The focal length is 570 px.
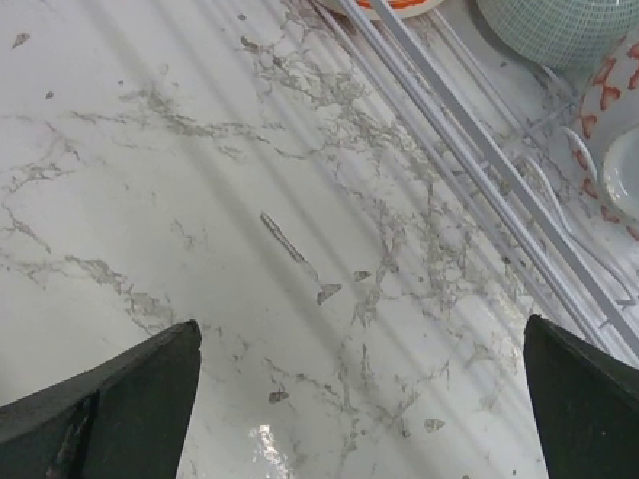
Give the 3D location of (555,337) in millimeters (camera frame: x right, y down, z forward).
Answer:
(52, 22, 121)

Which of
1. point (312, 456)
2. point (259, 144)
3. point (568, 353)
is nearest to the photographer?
point (568, 353)

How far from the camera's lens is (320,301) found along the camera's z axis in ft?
1.029

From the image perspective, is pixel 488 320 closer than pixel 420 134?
Yes

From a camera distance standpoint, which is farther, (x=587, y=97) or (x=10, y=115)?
(x=10, y=115)

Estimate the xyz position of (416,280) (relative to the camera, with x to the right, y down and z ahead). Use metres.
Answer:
(0.054, 0.023, 0.316)

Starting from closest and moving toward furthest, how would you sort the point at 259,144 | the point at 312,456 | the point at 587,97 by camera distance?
the point at 587,97 → the point at 312,456 → the point at 259,144

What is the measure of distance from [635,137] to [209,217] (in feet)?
0.709

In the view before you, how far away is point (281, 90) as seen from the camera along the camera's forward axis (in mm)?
337

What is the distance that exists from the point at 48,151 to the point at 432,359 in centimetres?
24.2

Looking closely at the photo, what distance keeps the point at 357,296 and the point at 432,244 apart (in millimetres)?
52

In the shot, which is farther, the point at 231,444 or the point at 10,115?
the point at 10,115

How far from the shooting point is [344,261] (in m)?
0.318

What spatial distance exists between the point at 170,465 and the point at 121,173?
230 mm

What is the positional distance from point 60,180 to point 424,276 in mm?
209

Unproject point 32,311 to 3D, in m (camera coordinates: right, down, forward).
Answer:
(-0.152, 0.039, 0.313)

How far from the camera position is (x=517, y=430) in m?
0.299

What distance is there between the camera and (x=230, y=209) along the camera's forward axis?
0.324m

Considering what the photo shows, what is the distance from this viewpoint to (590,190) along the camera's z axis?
0.874 ft

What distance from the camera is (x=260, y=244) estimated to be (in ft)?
1.049

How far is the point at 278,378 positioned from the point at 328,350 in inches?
1.21

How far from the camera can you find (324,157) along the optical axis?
32.9 centimetres

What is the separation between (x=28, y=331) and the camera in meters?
0.311
